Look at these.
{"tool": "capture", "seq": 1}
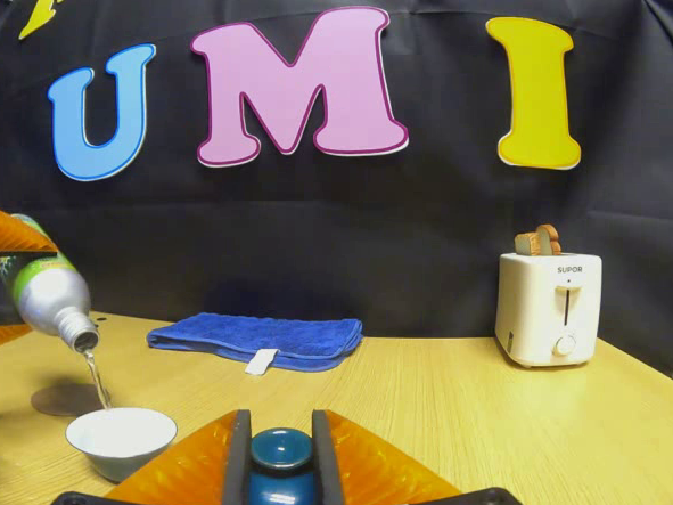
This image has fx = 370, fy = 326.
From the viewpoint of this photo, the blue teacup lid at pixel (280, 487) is 10 centimetres away.
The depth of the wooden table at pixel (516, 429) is 27 centimetres.
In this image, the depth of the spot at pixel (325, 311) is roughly 67 centimetres.
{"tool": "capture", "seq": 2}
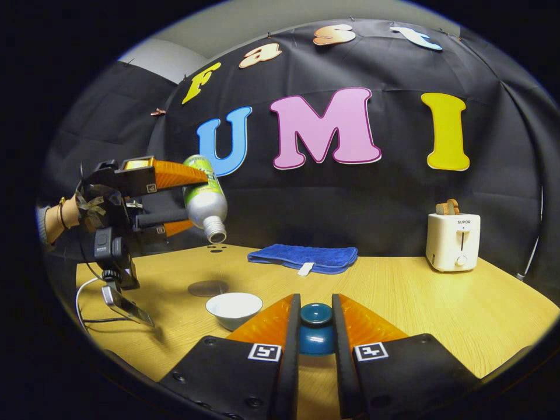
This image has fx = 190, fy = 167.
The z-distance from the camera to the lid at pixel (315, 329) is 10 centimetres.
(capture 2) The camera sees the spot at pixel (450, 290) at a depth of 22 centimetres.
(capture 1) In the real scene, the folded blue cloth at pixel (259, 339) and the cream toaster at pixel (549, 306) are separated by 45 centimetres, point to point.
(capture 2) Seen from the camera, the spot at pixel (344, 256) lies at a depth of 53 centimetres.
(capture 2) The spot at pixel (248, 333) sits 8 centimetres from the camera.
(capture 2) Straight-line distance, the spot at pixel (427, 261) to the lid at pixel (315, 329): 54 centimetres.
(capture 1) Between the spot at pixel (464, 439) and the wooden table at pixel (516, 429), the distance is 5 centimetres.
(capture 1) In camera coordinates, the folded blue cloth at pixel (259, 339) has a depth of 59 centimetres.
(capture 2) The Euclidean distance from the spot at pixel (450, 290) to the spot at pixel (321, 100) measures 74 centimetres.
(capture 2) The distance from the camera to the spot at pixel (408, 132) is 42 centimetres.
